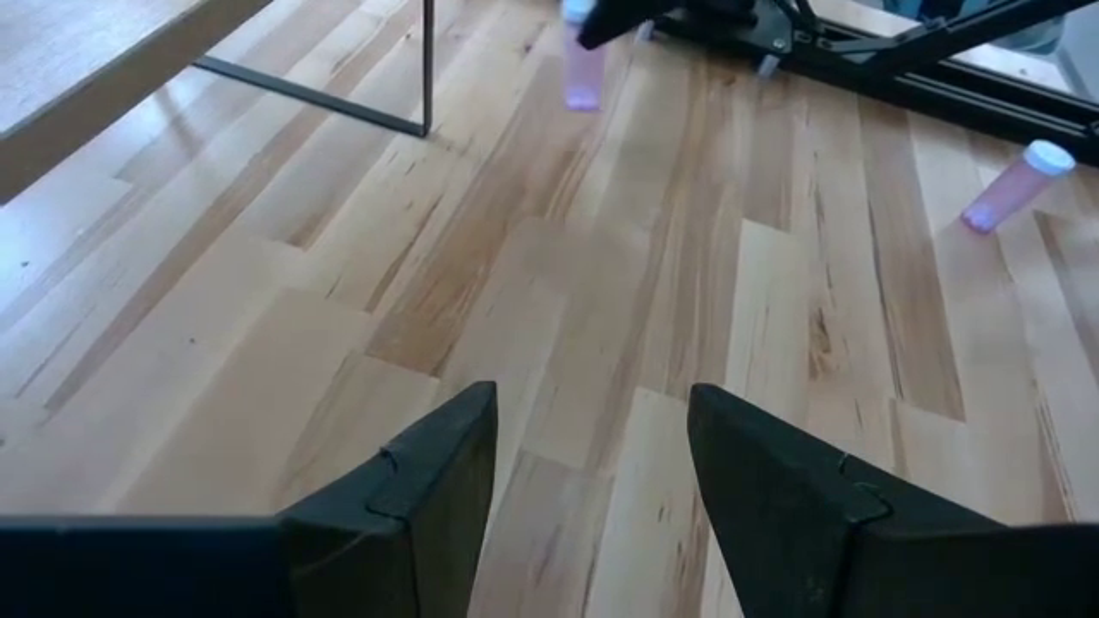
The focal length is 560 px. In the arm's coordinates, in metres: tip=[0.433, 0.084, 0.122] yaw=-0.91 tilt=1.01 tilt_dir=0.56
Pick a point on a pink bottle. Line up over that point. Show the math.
Pink bottle: at (1048, 162)
Going straight down, the gripper lands at: (527, 571)
Offset right in the image ≈ 0.313 m
Offset up in the image ≈ 0.230 m
Image right, in the arm's axes = (cos(yaw), sin(yaw)) = (cos(-0.91), sin(-0.91)) = (0.614, -0.790)
Image up, in the arm's axes = (-sin(yaw), cos(yaw)) = (0.790, 0.614)
Move = offset right × image right + offset up × image up = 0.313 × (0.614, -0.790) + 0.230 × (0.790, 0.614) = (0.374, -0.106) m
New position = tip + move = (0.433, 0.084) + (0.374, -0.106) = (0.807, -0.022) m
Distance to move = √(0.374² + (-0.106)²) = 0.389 m
Lined up to begin with (within 0.02 m)? 0.389 ≥ 0.02, so no
